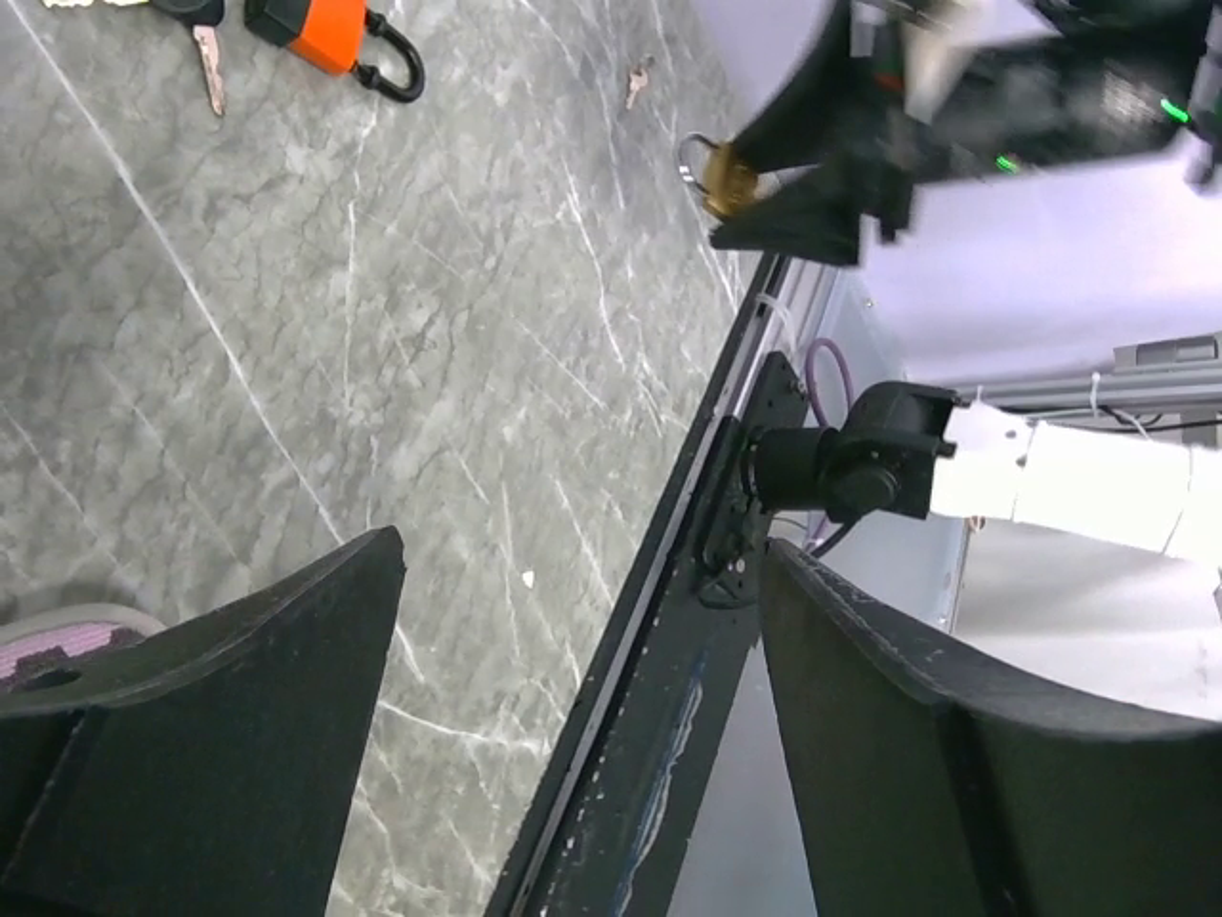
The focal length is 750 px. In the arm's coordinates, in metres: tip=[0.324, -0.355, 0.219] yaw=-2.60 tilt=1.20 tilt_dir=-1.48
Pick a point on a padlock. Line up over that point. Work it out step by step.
Padlock: pixel (319, 29)
Where the gripper would land: (200, 547)
Offset right in the picture ≈ 0.020 m
Offset up in the picture ≈ 0.214 m
Picture right, in the arm's axes = (cos(yaw), sin(yaw)) = (cos(-2.60), sin(-2.60)) = (-0.857, -0.516)
Picture up, in the arm's axes = (-sin(yaw), cos(yaw)) = (0.516, -0.857)
Move = offset right × picture right + offset up × picture up = 0.020 × (-0.857, -0.516) + 0.214 × (0.516, -0.857) = (0.093, -0.194) m
Target = tip + move = (0.324, -0.355) + (0.093, -0.194) = (0.417, -0.549) m
Distance to move = √(0.093² + (-0.194)²) = 0.215 m
Lined up to begin with (within 0.02 m)? 0.215 ≥ 0.02, so no
